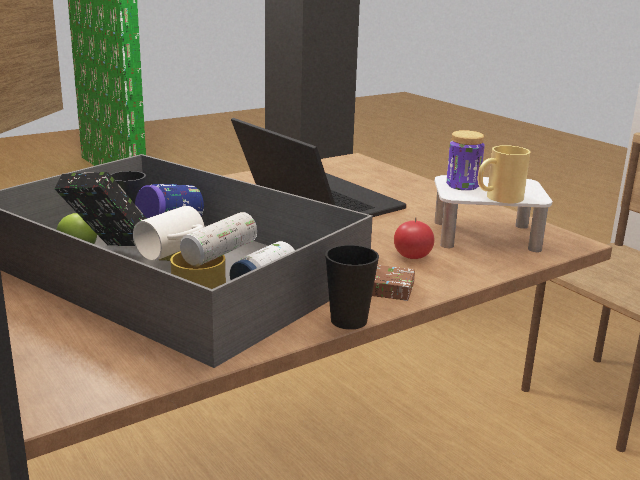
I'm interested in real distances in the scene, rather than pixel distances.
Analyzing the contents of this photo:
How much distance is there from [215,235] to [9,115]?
5096mm

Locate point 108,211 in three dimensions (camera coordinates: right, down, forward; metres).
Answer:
(-0.374, -0.050, 1.340)

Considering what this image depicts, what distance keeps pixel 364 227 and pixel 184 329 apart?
385 millimetres

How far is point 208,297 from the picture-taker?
3.391 ft

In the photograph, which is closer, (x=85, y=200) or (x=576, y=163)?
(x=85, y=200)

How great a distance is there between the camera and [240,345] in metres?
1.107

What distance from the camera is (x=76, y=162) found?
4.986m

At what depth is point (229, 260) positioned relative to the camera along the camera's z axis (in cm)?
142.0

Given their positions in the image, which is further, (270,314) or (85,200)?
(85,200)

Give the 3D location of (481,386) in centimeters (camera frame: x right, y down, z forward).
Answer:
(55.4, 50.3, 260.2)

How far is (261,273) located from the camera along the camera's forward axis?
1.106 metres

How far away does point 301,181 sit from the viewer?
1628 mm

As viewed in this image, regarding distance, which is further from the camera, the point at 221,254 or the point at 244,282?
the point at 221,254

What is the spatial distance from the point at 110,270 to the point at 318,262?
1.062 feet

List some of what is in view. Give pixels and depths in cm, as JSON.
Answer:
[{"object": "box", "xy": [101, 205], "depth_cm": 132.8}, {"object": "mug", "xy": [506, 174], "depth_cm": 144.7}]

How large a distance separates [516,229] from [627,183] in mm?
1098

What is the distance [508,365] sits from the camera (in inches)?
107.76

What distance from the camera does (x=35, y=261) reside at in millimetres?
1277
